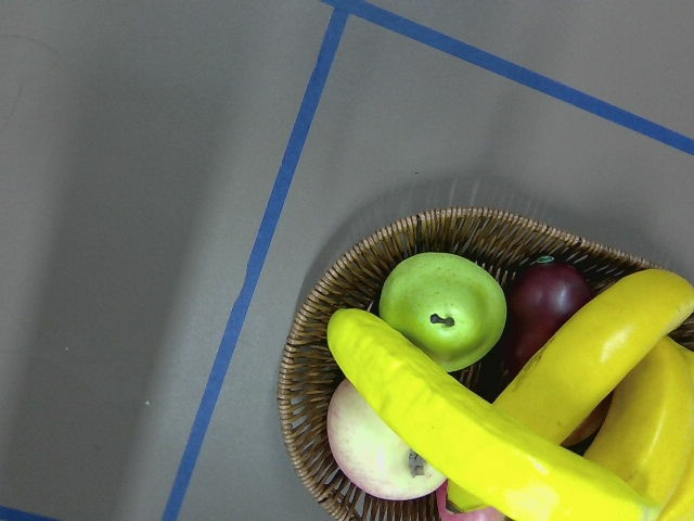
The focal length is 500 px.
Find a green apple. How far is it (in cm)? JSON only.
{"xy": [444, 309], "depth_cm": 27.6}
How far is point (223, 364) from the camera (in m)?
0.343
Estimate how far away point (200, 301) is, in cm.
33.5
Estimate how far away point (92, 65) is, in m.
0.305
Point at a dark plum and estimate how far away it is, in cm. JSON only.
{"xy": [548, 299], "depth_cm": 29.5}
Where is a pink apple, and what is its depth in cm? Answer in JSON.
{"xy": [374, 445], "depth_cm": 28.1}
